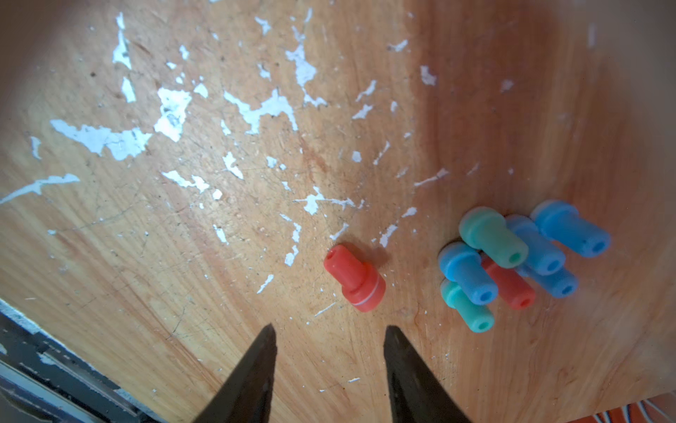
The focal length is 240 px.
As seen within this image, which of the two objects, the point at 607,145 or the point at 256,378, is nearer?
the point at 256,378

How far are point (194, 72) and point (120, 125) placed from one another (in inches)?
1.67

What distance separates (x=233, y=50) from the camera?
0.333 ft

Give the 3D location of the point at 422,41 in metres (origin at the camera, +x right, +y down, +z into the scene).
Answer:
(0.042, -0.070, 0.109)

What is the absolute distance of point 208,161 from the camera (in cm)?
12.1

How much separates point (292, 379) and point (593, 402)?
46.0cm

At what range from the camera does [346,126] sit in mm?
122

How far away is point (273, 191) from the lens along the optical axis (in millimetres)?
133

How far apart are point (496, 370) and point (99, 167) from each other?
1.260 ft

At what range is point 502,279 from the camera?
158mm

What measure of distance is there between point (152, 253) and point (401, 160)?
0.15m

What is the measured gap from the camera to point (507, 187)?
5.99 inches

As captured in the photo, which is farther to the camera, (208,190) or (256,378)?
(208,190)

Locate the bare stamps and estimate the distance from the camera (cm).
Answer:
(492,237), 13.9 cm

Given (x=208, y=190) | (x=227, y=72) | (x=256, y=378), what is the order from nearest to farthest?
(x=256, y=378)
(x=227, y=72)
(x=208, y=190)

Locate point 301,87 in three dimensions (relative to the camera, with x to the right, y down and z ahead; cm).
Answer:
(-1.4, -5.2, 11.1)

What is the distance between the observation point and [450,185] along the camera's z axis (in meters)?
0.15

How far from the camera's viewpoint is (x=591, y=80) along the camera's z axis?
12.8 cm
